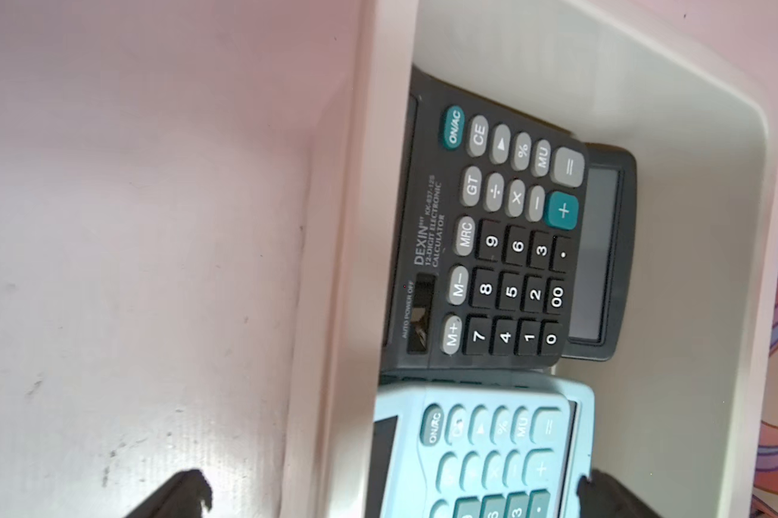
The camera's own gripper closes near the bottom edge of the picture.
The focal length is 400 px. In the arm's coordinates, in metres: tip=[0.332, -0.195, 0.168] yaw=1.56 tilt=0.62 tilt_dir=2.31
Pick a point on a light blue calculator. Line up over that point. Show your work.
Light blue calculator: pixel (483, 512)
Spot straight below the gripper: (356, 456)
Error right in the image ≈ 0.089 m
Error up in the image ≈ -0.070 m
Image right, in the arm's axes = (cos(yaw), sin(yaw)) = (cos(1.56), sin(1.56)) = (0.011, 1.000)
Image up, in the arm's axes = (-sin(yaw), cos(yaw)) = (-1.000, 0.011)
Move = error right × image right + error up × image up = 0.089 × (0.011, 1.000) + (-0.070) × (-1.000, 0.011) = (0.071, 0.088) m
Target = tip + move = (0.332, -0.195) + (0.071, 0.088) = (0.403, -0.107) m
Distance to move = √(0.071² + 0.088²) = 0.113 m
Lined up before moving (within 0.02 m)? 0.113 ≥ 0.02, so no
